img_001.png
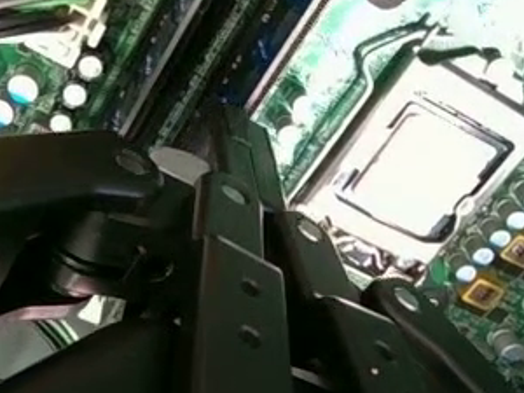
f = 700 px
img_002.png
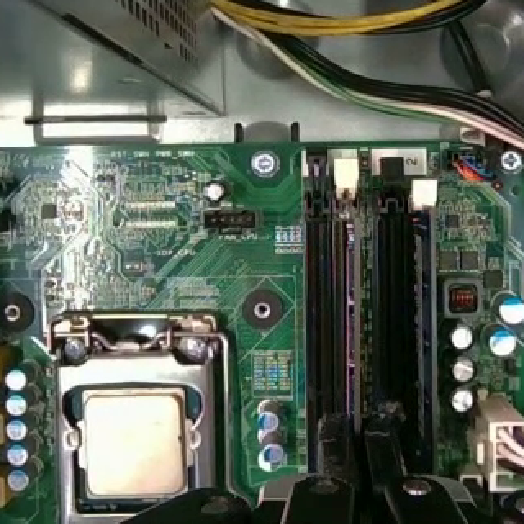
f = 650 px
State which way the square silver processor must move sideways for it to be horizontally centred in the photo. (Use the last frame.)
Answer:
right
